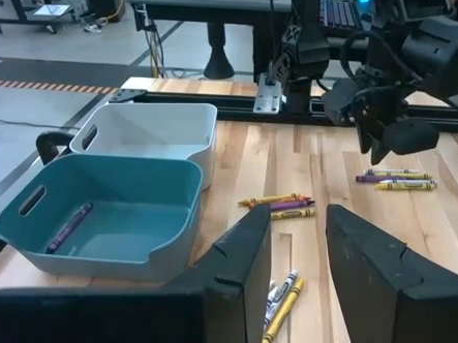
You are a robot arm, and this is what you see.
the teal bin depth value: 42.8 cm
the purple crayon at [86, 209] depth value: 45.8 cm
the teal bin span across: 21.1 cm
